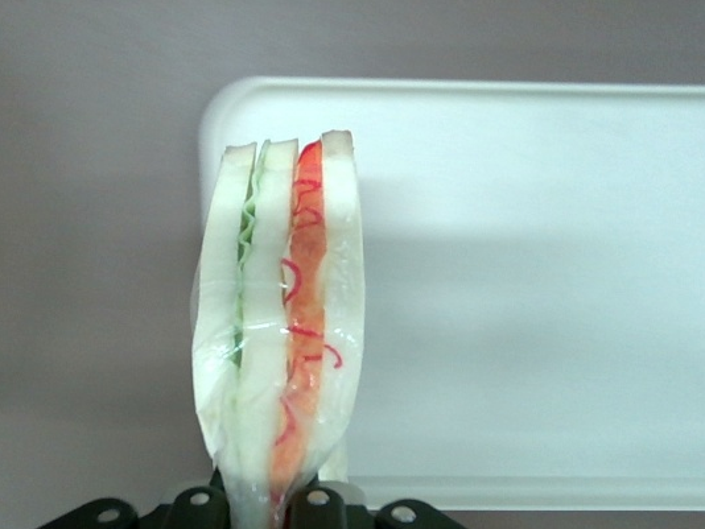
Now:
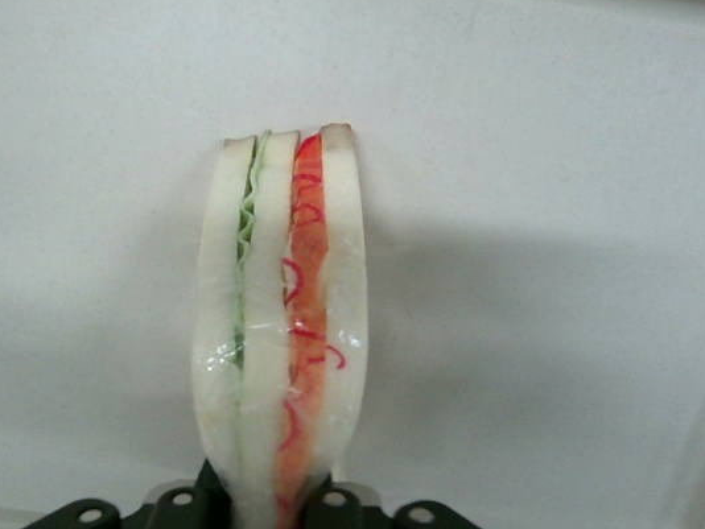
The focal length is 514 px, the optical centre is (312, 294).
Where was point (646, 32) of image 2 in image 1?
out of view
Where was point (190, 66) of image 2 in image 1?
[453, 170]
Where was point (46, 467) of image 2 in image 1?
[350, 441]
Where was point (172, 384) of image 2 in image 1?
[437, 373]
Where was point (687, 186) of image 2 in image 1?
out of view
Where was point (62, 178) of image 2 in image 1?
[370, 248]
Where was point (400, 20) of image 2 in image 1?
[582, 128]
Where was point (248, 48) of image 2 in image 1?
[489, 155]
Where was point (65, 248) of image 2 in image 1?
[370, 292]
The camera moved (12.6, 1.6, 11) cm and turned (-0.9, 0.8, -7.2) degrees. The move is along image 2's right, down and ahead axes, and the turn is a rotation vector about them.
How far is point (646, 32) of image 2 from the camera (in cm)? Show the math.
In image 1: out of view, so can't triangulate
Depth ≈ 17.2 cm
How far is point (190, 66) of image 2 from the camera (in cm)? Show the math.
In image 1: (453, 170)
Lens distortion: small
Corrected for the turn = (453, 170) rotated by (0.9, -0.8, 7.2) degrees = (461, 180)
Shift in x = 461 - 190 = 271 px
Pixels from centre = 461 - 312 = 149 px
Depth = (focal length * move right - pixels from centre * move ahead) / shift = (514 * 12.6 - 149 * 11) / 271 = (6476.4 - 1639) / 271 = 4837.4 / 271 = 17.9 cm
